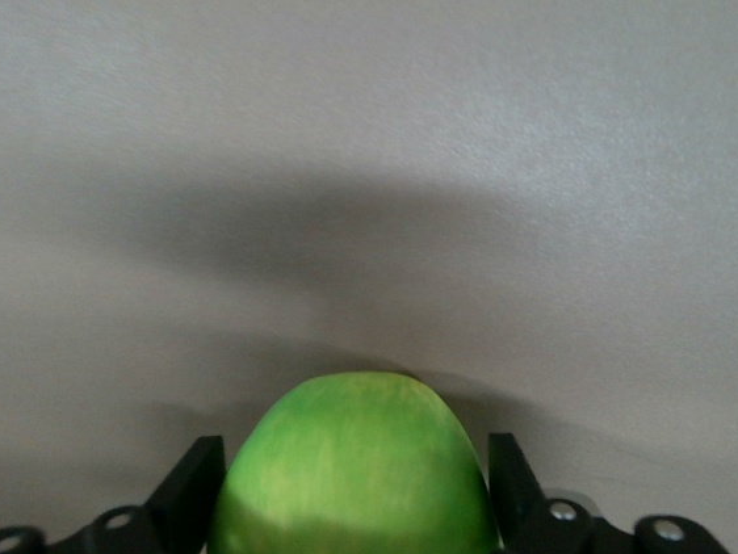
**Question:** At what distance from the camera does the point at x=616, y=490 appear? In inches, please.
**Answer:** About 6.4 inches

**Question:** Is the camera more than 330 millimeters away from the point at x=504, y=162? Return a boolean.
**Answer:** False

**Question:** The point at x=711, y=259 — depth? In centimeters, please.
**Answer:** About 14.6 centimeters

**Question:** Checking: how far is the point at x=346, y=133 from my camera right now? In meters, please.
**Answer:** About 0.155 meters

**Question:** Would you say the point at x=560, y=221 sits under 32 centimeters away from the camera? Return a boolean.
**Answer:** True

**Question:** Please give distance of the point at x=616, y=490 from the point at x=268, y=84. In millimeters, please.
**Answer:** About 170 millimeters

